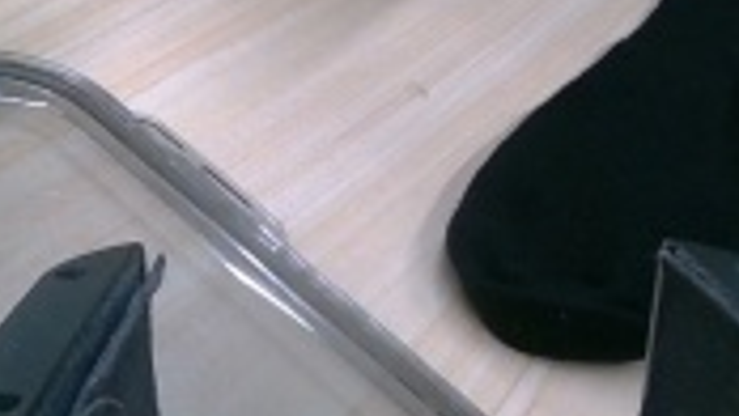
* **greater camera distance (point (647,14), point (524,409)):** point (647,14)
* **more distant: point (167,205) or point (235,10):** point (235,10)
* **point (524,227) to point (235,10) dist:** 9.1 centimetres
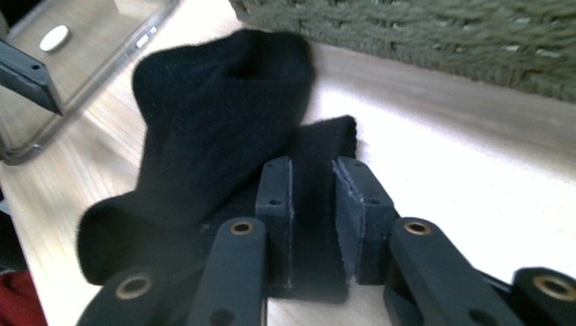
* **greater camera distance (point (67,184), point (207,219)):** point (67,184)
* **point (530,163) to point (67,184) dist:** 25.0 centimetres
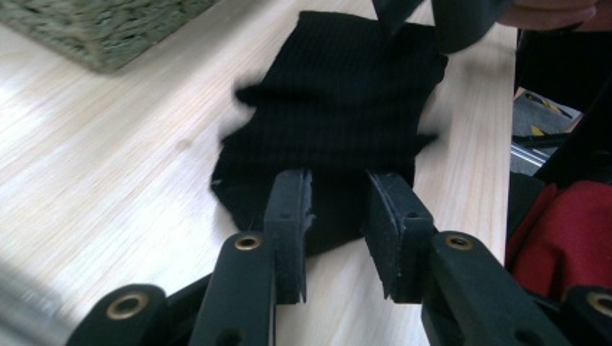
* **greater camera distance (point (165,110), point (176,278)):** point (165,110)
* **point (501,56) to point (344,330) dist:** 24.2 centimetres
